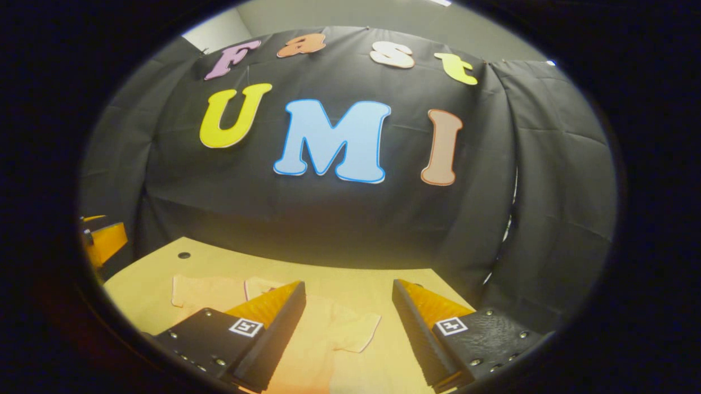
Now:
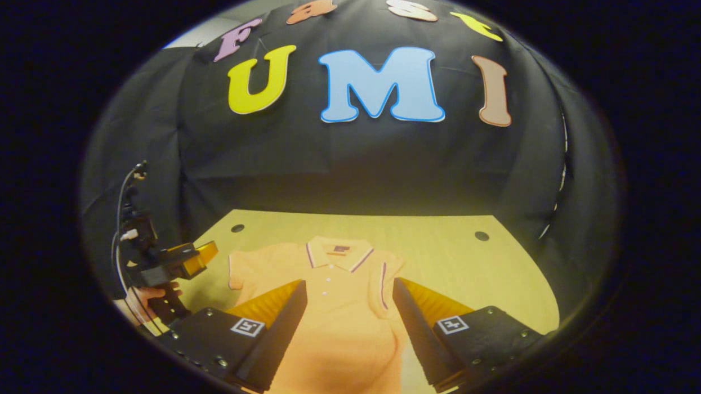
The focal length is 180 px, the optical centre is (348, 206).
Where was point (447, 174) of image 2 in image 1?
[383, 231]
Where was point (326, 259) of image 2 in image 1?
hidden
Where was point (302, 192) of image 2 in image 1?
[246, 234]
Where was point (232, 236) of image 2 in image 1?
[178, 261]
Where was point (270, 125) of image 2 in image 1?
[229, 165]
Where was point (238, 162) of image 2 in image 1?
[196, 193]
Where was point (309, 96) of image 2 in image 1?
[269, 142]
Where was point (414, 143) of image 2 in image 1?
[353, 200]
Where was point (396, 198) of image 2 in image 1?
[331, 250]
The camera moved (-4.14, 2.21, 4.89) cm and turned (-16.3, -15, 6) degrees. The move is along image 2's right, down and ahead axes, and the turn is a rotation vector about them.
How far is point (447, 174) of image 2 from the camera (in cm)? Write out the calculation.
Match in image 1: (383, 231)
Lens distortion: too large to triangulate
Depth ~ 49.9 cm
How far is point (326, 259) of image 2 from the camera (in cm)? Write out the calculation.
Match in image 1: hidden, so can't triangulate
Depth ~ 42.2 cm
